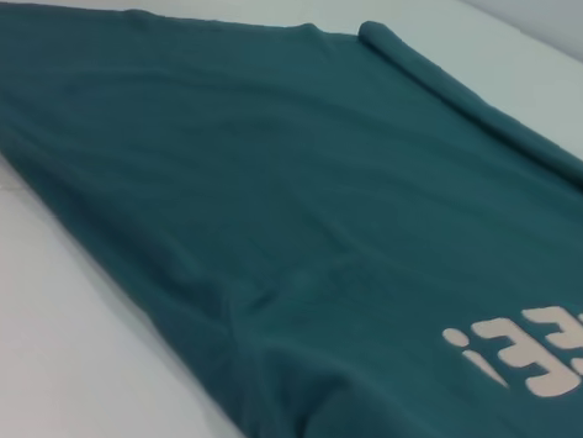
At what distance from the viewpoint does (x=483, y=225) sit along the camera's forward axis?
49.8 centimetres

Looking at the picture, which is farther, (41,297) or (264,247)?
(264,247)

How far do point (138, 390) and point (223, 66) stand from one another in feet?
1.294

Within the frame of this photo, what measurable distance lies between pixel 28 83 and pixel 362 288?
0.902 feet

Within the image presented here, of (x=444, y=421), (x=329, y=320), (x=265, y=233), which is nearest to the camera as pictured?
(x=444, y=421)

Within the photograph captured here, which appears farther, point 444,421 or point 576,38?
point 576,38

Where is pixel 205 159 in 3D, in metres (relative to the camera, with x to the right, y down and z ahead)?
(-0.055, -0.038, 0.481)

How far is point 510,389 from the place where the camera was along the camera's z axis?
35.0 centimetres

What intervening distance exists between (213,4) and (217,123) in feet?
1.035

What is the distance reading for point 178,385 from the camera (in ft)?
1.003

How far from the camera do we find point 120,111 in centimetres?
51.0

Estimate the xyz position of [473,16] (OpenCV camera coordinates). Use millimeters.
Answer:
(268, -297, 1093)

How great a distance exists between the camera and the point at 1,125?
452 mm

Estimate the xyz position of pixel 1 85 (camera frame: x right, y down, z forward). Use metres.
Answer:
(-0.188, -0.087, 0.497)

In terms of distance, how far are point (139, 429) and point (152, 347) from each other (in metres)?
0.046

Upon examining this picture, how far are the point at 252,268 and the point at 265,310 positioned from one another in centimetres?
3.5

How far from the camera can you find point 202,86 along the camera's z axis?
1.924 ft

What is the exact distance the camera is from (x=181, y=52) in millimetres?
640

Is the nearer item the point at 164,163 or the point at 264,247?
the point at 264,247

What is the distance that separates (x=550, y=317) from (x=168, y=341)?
0.706 ft

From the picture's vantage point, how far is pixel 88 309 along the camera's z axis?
0.333 metres

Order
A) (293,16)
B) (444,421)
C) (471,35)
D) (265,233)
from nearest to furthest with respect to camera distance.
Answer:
(444,421) < (265,233) < (293,16) < (471,35)

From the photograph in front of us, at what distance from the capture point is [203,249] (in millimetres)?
390
